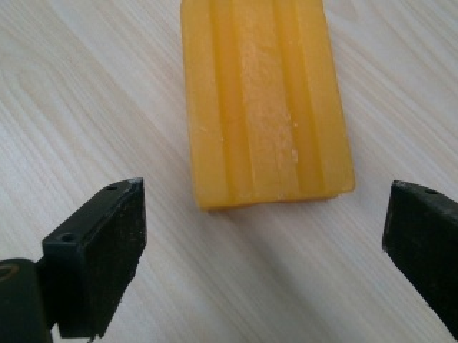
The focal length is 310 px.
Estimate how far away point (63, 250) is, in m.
0.062
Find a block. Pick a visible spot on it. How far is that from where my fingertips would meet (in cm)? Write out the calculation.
Where the fingertips would meet: pixel (258, 189), depth ≈ 11.2 cm
Block: pixel (264, 100), depth ≈ 14.0 cm
Ahead = object depth - fingertip depth = 14.0 - 11.2 = 2.8 cm
Right of the fingertips ≈ 0.5 cm
Down from the fingertips ≈ -3.8 cm
Total distance = √(ahead² + right² + down²) = √(2.8² + 0.5² + (-3.8)²) = 4.7 cm
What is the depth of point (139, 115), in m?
0.168
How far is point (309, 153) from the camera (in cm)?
13.7
